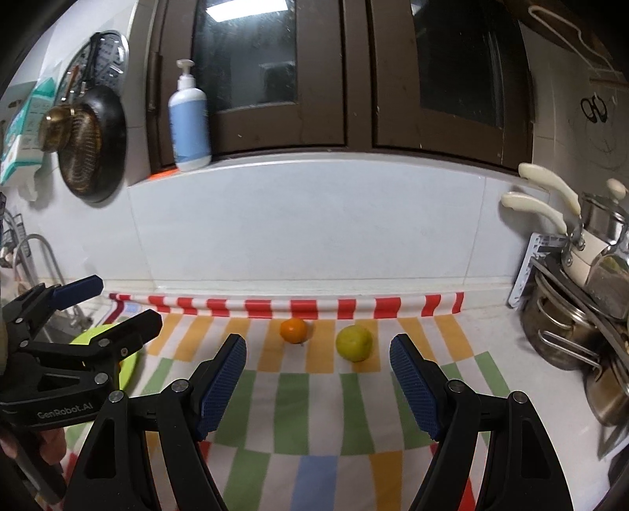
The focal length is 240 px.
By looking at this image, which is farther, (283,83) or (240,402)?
(283,83)

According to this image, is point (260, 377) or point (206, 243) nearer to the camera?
point (260, 377)

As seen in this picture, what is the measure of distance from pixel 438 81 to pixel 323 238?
0.340 meters

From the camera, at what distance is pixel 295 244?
1.174ft

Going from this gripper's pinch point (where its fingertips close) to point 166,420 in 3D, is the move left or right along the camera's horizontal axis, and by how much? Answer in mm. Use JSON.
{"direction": "left", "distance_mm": 47}

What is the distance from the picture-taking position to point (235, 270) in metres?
0.382

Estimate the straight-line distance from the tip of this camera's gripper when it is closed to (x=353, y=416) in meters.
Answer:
0.177

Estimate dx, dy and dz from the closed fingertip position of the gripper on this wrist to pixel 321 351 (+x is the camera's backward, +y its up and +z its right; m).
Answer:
(-0.204, -0.079, 0.004)

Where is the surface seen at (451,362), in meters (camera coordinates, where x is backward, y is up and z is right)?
(-0.293, -0.131, 0.193)

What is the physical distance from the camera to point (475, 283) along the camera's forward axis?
38.3 centimetres

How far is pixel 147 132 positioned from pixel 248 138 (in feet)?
0.701

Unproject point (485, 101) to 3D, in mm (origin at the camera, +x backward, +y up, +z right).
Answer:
(-281, 310, 307)

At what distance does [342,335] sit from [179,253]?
0.979 ft

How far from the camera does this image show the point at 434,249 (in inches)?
14.03

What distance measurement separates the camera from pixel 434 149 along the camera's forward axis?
0.336 meters

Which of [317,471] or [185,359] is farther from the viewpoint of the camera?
[185,359]

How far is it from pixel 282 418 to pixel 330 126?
0.410 meters

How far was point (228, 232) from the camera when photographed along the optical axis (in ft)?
1.144

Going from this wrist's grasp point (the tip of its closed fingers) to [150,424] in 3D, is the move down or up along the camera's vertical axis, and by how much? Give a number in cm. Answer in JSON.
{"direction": "down", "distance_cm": 1.6}

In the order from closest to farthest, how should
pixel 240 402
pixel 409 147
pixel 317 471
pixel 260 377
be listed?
pixel 317 471 < pixel 240 402 < pixel 260 377 < pixel 409 147

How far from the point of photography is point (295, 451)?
20.2 cm

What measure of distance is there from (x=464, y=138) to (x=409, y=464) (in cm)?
48.1

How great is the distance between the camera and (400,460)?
0.185 meters

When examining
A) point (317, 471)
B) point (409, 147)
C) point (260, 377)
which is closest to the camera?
point (317, 471)

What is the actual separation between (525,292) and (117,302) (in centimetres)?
86.5

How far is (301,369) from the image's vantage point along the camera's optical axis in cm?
30.6

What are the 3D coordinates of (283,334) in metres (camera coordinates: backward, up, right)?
(-0.340, -0.092, -0.049)
